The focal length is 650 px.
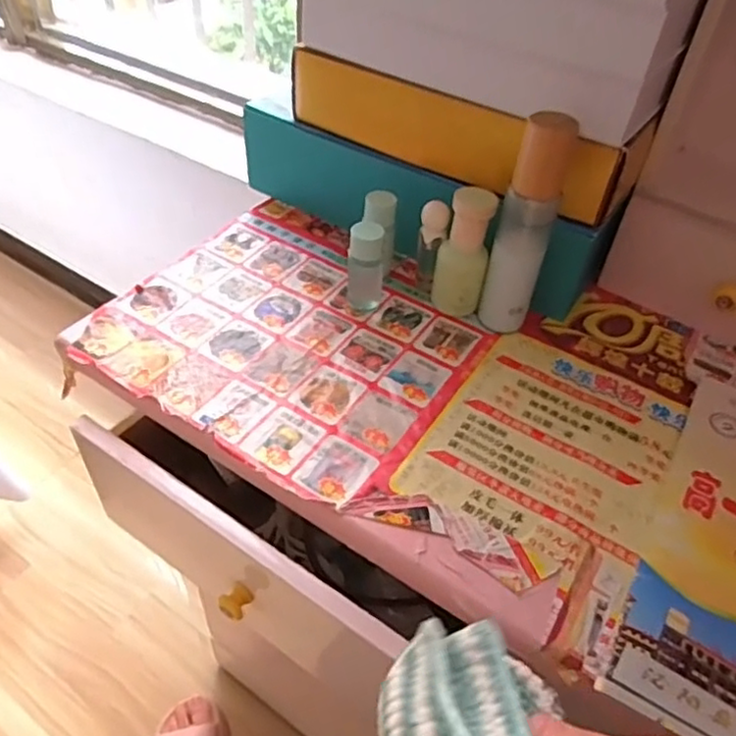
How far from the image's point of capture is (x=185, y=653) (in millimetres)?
1048

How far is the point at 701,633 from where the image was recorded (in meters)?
0.373

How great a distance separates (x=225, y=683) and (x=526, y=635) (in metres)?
0.786

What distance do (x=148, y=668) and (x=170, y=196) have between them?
81.9 centimetres

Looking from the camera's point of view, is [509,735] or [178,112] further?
[178,112]

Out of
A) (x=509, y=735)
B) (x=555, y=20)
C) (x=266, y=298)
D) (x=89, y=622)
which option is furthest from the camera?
(x=89, y=622)

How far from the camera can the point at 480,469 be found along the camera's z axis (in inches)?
17.84

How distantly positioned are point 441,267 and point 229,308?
0.604ft

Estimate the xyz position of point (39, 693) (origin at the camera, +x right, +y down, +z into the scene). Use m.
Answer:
(-0.506, 0.501, 0.999)

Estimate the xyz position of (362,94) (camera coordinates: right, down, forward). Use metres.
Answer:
(-0.005, -0.249, 0.591)

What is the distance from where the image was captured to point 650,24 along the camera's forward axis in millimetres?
408

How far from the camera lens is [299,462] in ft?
1.465

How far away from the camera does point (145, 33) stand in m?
1.325

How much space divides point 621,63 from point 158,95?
102.1 cm

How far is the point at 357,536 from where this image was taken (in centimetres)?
41.9

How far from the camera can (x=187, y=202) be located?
3.908 ft

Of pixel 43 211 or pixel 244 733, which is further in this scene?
pixel 43 211

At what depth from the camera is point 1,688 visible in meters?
1.006

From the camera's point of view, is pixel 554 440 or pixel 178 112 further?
pixel 178 112

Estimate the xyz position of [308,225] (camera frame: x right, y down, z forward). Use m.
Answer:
(-0.060, -0.145, 0.656)

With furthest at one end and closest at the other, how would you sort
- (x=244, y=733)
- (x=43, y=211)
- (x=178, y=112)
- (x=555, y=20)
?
1. (x=43, y=211)
2. (x=178, y=112)
3. (x=244, y=733)
4. (x=555, y=20)

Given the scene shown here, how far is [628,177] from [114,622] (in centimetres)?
101.6

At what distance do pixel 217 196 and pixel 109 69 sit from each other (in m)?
0.435
